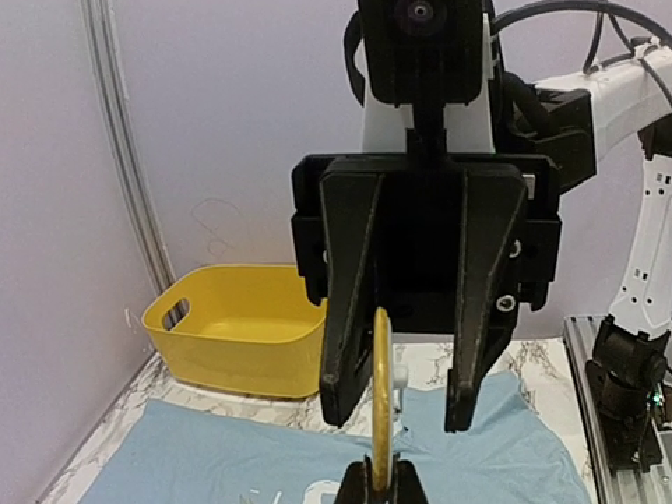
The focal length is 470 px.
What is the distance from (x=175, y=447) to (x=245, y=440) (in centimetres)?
10.5

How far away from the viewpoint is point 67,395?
0.634 m

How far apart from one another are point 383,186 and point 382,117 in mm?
34

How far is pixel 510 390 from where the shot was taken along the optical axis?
584 mm

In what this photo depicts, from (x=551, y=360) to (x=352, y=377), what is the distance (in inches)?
24.05

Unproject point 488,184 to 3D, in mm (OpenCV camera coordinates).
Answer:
(48, -21, 143)

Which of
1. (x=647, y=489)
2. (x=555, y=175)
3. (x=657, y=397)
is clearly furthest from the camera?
(x=657, y=397)

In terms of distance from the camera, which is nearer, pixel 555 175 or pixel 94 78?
pixel 555 175

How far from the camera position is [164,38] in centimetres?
68.0

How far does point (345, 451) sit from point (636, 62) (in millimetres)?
527

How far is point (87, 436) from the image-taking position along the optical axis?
0.637 meters

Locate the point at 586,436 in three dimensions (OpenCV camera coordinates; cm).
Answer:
(30.9, 23.5, 50.2)

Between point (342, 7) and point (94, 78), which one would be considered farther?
point (94, 78)

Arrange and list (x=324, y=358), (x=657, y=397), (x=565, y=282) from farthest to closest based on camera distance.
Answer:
1. (x=565, y=282)
2. (x=657, y=397)
3. (x=324, y=358)

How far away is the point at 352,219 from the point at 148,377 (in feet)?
2.414

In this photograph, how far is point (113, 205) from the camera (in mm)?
766

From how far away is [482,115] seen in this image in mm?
165

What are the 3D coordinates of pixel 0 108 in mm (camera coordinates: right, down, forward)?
(-475, -194, 528)

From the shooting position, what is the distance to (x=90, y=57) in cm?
69.0

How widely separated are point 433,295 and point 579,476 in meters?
0.430

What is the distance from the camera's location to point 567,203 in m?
0.636

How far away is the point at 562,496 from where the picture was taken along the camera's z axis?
0.425 metres

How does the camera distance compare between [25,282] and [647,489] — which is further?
[25,282]
